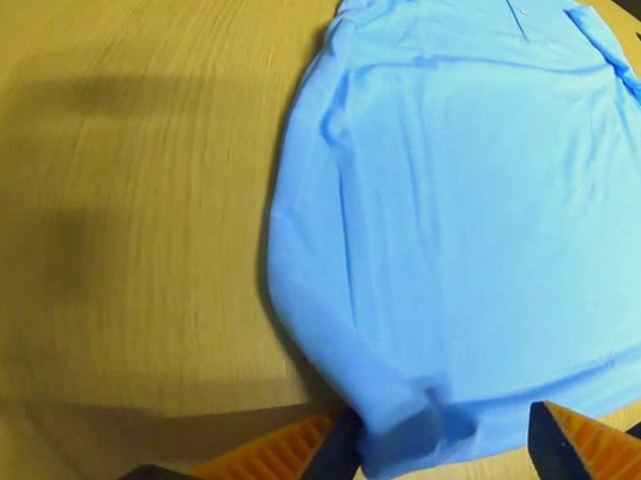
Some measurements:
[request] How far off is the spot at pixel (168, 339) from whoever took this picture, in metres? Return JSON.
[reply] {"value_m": 0.135}
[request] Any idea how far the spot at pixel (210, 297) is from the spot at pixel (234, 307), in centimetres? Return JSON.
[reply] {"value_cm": 1.0}
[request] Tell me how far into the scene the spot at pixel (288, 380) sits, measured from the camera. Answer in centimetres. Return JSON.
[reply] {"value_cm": 14.3}
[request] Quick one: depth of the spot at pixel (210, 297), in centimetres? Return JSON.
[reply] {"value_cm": 14.5}
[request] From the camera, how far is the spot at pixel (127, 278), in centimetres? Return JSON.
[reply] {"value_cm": 13.8}
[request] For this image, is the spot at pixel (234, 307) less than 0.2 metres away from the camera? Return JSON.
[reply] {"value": true}
